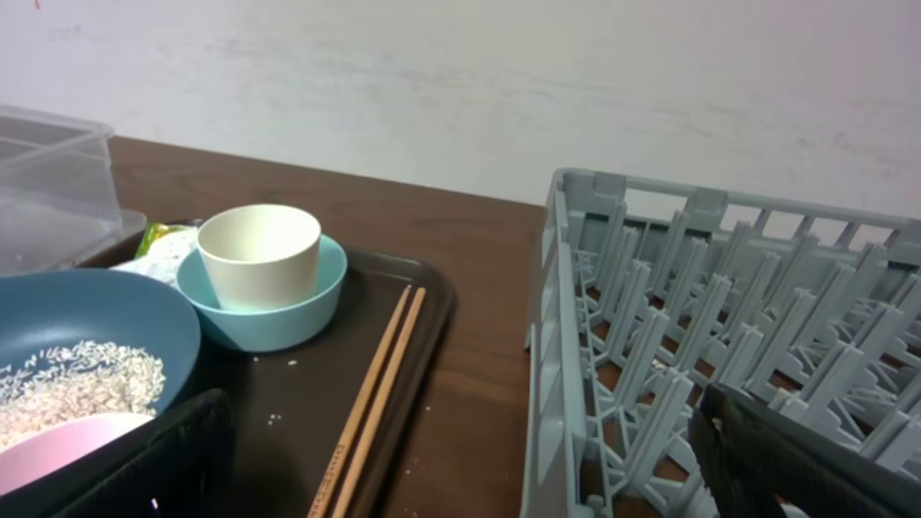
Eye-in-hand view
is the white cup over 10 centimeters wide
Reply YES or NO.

NO

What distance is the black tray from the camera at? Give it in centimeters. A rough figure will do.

~31 centimeters

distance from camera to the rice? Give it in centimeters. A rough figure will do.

~29 centimeters

